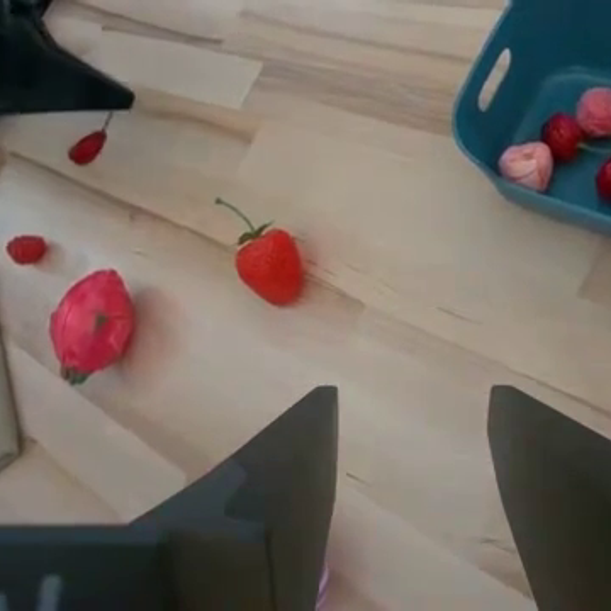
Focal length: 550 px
Operator: Would pushing the small red fruit at (269, 260) to the right, as seen from the camera, move it toward the tiny red cherry at (564, 134)?
Robot: yes
Operator: Which horizontal direction in the image must a gripper holding the small red fruit at (269, 260) go to deliver it to the tiny red cherry at (564, 134), left or right?
Robot: right
